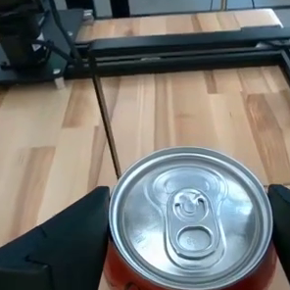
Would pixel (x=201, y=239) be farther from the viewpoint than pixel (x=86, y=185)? no
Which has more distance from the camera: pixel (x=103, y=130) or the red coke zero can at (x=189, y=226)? For the red coke zero can at (x=189, y=226) versus pixel (x=103, y=130), the deeper object is pixel (x=103, y=130).
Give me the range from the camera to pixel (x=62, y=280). The camera sees pixel (x=62, y=280) at a depth of 2.6 inches.
